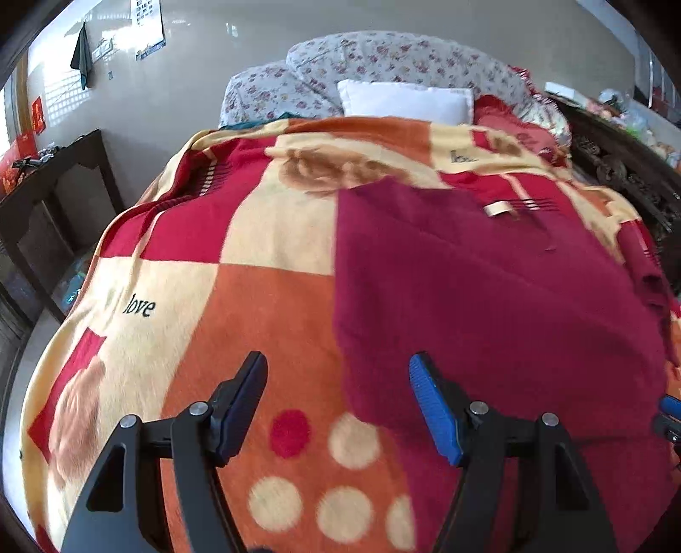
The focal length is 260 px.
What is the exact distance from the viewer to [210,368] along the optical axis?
0.530 ft

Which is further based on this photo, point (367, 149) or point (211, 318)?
point (367, 149)

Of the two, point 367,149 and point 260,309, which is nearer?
point 260,309

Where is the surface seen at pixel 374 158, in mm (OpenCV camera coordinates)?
(46, -165, 309)

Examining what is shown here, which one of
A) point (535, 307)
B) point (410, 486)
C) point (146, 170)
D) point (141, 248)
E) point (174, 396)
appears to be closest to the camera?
point (410, 486)

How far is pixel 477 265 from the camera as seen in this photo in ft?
0.60

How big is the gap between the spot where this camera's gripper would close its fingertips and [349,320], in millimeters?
36

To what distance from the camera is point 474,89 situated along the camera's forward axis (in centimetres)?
59.9

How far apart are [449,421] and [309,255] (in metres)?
0.16

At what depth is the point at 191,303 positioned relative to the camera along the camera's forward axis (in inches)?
7.51

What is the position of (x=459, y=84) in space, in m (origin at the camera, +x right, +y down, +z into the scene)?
(0.394, -0.663, 0.597)

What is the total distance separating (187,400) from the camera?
14.4 centimetres

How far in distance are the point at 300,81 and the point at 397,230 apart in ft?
2.51

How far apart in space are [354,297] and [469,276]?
0.09m

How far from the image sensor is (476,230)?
0.675 feet

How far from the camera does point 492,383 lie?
0.14 metres

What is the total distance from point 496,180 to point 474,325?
12.23 inches

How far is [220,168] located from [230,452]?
414 millimetres

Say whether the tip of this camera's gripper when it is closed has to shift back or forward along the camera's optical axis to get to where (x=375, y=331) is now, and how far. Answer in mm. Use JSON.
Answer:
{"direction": "forward", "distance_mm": 30}

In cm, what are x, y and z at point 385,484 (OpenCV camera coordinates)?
(2.8, 12.0, 12.3)

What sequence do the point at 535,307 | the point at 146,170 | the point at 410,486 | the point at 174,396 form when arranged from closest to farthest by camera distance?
the point at 410,486 → the point at 174,396 → the point at 535,307 → the point at 146,170

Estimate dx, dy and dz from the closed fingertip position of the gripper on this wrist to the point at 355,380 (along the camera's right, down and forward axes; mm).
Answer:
(10, 23, 21)

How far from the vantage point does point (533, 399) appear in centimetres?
12.7

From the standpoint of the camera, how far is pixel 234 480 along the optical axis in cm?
11.9

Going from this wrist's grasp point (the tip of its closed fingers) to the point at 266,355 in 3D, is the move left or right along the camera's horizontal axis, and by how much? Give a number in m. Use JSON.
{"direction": "left", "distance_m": 0.050}

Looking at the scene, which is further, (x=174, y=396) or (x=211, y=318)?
(x=211, y=318)

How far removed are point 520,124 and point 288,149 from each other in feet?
2.77
